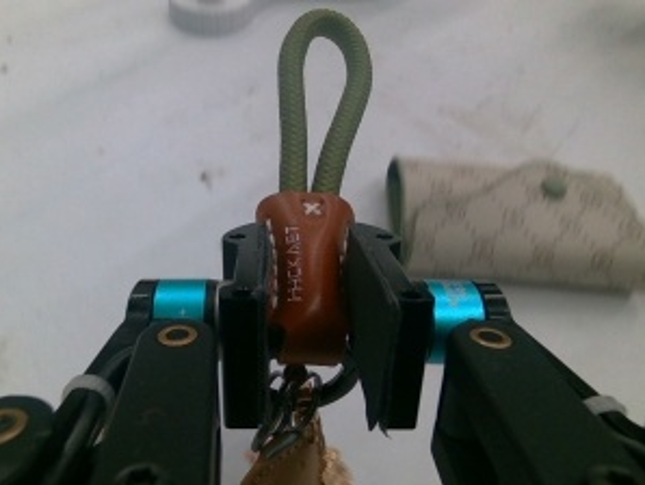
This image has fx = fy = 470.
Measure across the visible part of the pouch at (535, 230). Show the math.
True size: about 5.5 cm
Edges: (528, 283), (545, 161)
Apparent size = sqrt((545 - 528)^2 + (283 - 161)^2) = 123 px
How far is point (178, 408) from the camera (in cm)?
6.0
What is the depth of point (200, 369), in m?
0.07
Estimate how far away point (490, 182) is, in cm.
20.2
